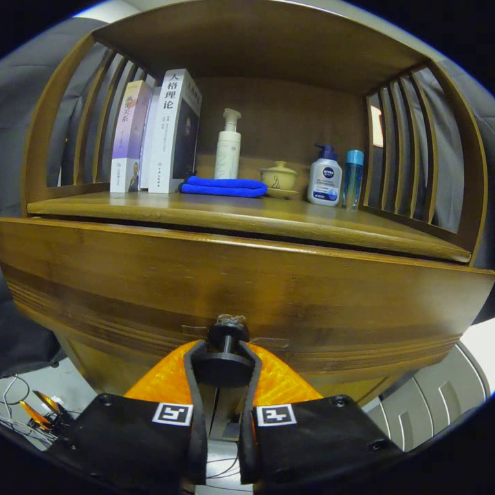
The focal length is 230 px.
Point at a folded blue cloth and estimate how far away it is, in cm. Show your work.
Pixel: (223, 186)
Opposite edges: (181, 184), (267, 189)
Apparent span = sqrt((267 - 181)**2 + (189 - 184)**2) = 86 px
Physical span ~ 13.6 cm
Depth = focal length * physical span / apparent span = 230 * 13.6 / 86 = 36.4 cm
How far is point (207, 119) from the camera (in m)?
0.433
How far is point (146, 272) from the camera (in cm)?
15.4
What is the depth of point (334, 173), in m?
0.369
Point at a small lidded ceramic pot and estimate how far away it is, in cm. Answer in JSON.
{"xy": [280, 178], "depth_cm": 38.2}
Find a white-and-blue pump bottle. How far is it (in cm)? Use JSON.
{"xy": [326, 177], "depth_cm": 37.4}
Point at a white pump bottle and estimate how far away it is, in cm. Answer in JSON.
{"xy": [229, 145], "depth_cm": 36.2}
